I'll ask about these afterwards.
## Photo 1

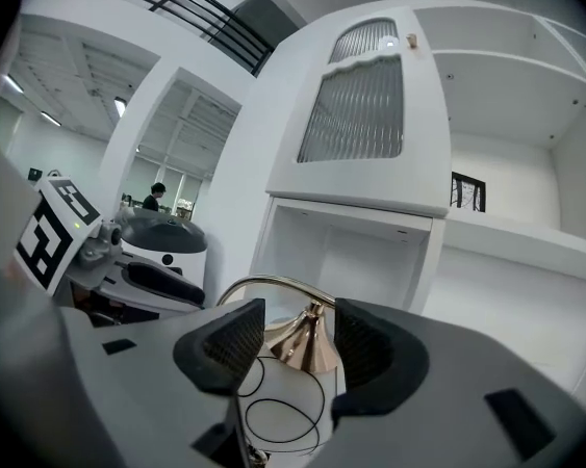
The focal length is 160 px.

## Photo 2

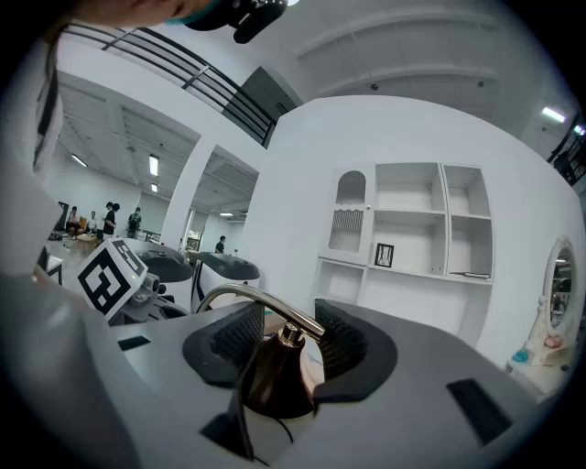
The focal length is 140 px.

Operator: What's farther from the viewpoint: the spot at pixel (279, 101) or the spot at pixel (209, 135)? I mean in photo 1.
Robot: the spot at pixel (209, 135)
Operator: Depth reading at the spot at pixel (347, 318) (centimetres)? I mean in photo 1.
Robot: ~7.8 centimetres
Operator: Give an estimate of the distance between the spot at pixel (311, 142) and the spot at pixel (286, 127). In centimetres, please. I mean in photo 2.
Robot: ~88.8 centimetres
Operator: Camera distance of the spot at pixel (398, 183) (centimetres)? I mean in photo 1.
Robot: ~15.1 centimetres
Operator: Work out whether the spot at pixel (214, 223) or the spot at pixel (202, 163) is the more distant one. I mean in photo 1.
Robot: the spot at pixel (202, 163)
